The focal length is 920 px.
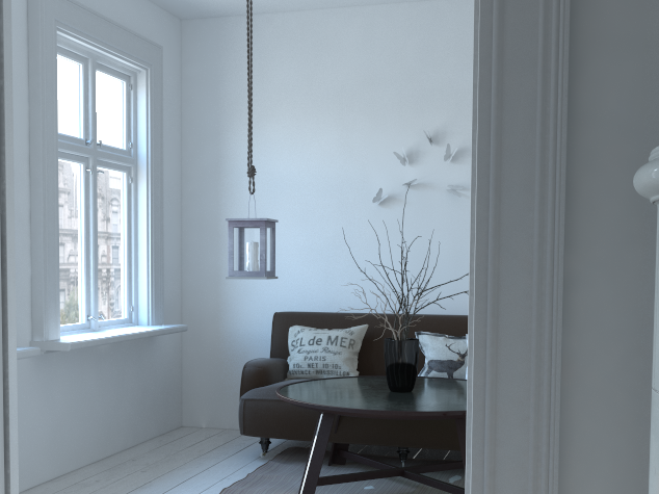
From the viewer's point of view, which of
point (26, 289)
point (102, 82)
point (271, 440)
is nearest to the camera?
point (26, 289)

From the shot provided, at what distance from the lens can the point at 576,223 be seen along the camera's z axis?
1.89 meters

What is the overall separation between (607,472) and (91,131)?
4.09m

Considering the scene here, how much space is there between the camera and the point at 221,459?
5.32 metres

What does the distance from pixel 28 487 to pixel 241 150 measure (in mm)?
2730

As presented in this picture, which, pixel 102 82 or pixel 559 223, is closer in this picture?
pixel 559 223

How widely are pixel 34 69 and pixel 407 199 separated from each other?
8.12ft

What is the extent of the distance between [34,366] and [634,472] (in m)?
3.50

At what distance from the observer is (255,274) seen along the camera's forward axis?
15.8 feet

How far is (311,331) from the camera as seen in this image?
5.76 meters

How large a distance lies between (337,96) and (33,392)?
278 cm

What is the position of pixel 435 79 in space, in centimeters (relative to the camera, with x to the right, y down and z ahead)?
(66, -105, 598)

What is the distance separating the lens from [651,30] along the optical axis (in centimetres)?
186

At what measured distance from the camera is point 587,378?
6.15ft

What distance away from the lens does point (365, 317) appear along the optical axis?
19.2 ft

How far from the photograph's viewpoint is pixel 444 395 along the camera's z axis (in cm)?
456

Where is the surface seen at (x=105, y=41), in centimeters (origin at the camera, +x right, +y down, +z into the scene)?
(-126, -116, 526)

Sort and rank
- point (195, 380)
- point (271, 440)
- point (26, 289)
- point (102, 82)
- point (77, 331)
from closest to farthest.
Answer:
1. point (26, 289)
2. point (77, 331)
3. point (102, 82)
4. point (271, 440)
5. point (195, 380)

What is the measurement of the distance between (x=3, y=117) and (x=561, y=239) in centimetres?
154

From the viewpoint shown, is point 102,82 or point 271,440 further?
point 271,440

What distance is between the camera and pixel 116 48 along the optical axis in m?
5.41

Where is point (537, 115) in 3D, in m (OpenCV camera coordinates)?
(0.41, -0.26, 1.86)

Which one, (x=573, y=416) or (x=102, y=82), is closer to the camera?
(x=573, y=416)
